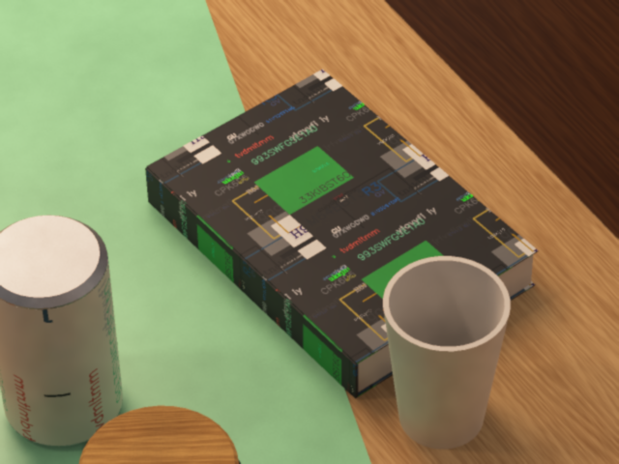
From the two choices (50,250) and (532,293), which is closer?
(50,250)

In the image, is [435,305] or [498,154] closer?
[435,305]

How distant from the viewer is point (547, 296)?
137.6 cm

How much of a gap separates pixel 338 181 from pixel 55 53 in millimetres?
234

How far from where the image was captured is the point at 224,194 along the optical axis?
4.568 ft

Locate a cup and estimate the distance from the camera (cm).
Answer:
(444, 317), 129.5 cm

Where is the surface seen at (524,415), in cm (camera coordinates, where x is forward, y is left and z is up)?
(131.6, -11.9, -10.1)

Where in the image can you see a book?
(326, 219)

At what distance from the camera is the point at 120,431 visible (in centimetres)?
117.5

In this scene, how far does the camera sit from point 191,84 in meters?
1.501

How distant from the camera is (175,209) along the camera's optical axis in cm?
140.2

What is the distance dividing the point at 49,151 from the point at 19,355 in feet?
0.798

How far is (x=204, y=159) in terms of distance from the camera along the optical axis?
1.412m

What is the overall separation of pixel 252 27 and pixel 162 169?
0.171m

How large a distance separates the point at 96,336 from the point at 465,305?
0.658ft

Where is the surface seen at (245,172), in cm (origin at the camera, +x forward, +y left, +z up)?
(140.5, 3.8, 3.5)

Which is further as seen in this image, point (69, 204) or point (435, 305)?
point (69, 204)

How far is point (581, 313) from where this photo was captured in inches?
53.82

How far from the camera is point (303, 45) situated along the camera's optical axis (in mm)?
1527
